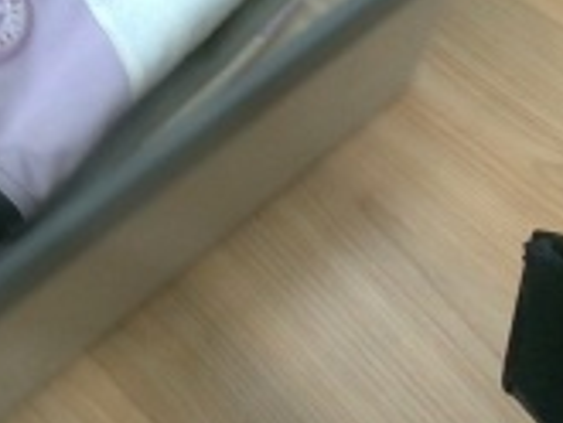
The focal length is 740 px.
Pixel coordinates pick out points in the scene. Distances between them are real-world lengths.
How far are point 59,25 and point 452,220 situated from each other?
14.3 cm

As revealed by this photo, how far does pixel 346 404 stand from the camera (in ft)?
0.750

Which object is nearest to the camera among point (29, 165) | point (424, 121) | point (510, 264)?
point (29, 165)

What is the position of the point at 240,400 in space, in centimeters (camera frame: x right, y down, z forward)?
(-1.3, 5.8, 22.7)

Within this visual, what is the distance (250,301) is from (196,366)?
0.028 m

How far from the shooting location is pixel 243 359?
0.766ft

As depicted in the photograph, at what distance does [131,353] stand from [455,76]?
0.159 metres

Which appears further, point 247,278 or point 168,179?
point 247,278

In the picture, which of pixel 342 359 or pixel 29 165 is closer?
pixel 29 165

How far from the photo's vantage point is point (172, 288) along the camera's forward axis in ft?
0.798

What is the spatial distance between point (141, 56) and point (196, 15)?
24 millimetres

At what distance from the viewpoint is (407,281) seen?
250mm

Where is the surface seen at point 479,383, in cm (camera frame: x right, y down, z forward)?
(5.8, 5.2, 23.5)

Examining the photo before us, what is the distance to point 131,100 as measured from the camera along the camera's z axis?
21.9 cm

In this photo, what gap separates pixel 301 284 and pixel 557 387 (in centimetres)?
15.8

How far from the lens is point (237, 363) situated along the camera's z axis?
232 millimetres

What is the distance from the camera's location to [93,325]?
0.217m

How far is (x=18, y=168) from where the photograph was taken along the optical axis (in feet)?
0.643

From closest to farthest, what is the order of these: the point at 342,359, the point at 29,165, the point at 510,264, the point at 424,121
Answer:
1. the point at 29,165
2. the point at 342,359
3. the point at 510,264
4. the point at 424,121

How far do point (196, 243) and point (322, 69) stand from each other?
6.7cm

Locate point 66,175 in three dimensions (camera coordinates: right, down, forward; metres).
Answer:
(-0.062, -0.010, 0.208)

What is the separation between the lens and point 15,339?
0.181 m

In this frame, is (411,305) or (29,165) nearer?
(29,165)
